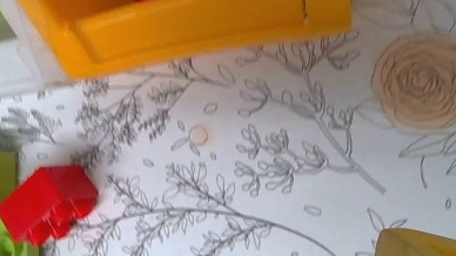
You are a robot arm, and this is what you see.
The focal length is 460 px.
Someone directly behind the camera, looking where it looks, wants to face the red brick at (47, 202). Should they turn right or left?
Left.
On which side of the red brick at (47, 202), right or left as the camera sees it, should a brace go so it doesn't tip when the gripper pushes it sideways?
Left.
